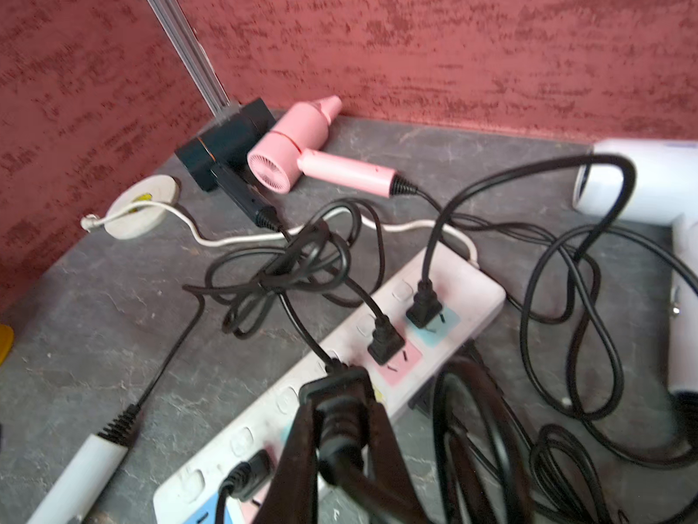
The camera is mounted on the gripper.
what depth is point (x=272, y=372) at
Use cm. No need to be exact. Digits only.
28
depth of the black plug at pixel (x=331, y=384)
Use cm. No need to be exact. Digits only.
11
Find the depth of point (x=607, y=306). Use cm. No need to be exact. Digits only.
25
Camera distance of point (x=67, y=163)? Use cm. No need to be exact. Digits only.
48
